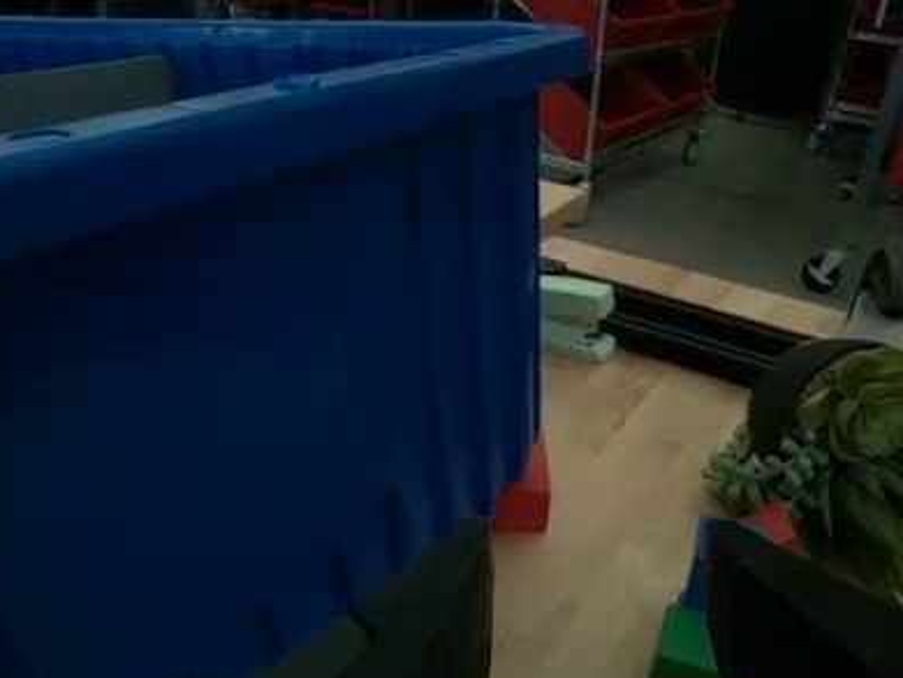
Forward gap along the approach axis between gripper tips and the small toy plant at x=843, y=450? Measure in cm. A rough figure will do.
26
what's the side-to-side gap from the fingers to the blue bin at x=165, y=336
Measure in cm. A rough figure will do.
9 to the left
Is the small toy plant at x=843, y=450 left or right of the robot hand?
right
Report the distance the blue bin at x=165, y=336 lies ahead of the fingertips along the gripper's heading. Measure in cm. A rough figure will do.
6
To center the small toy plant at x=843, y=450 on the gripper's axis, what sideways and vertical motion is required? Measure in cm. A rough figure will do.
15 to the right, 9 down
